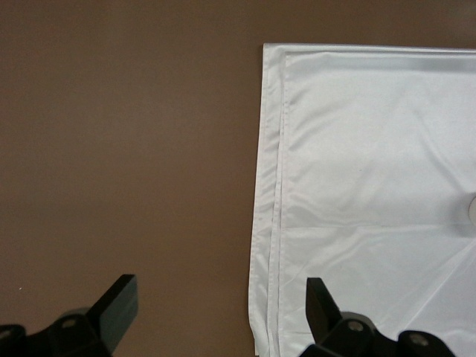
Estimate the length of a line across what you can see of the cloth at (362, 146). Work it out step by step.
Actual span ~ 56.3 cm
Opposite edges: (362, 46), (362, 313)
Span in pixels = 313 - 46 = 267 px
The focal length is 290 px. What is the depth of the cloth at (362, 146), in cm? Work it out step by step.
Distance from the camera = focal length * actual span / span in pixels = 290 * 56.3 / 267 = 61.1 cm
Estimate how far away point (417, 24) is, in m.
0.55
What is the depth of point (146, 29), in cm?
56.7
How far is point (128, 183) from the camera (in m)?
0.61
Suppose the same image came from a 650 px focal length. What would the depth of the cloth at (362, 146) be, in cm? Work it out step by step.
Distance from the camera = focal length * actual span / span in pixels = 650 * 56.3 / 267 = 137.1 cm
